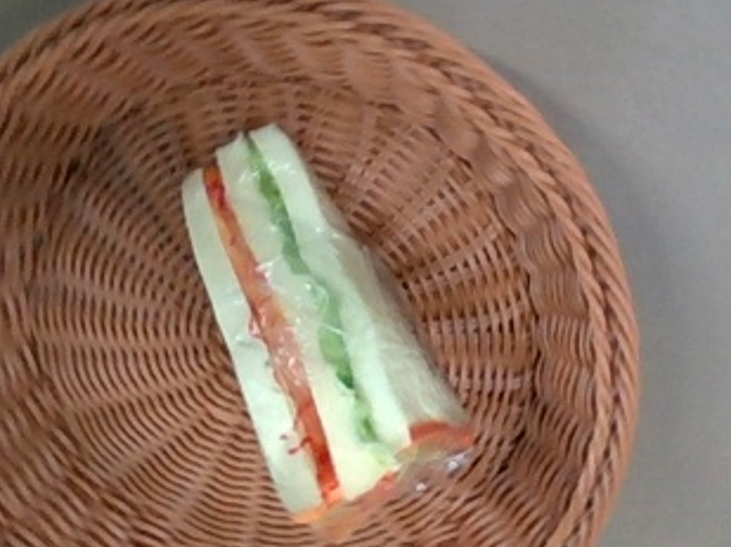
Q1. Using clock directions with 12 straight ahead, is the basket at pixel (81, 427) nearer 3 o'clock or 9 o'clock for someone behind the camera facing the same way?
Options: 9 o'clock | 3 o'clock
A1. 9 o'clock

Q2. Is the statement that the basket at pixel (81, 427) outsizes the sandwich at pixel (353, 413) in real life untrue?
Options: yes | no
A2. no

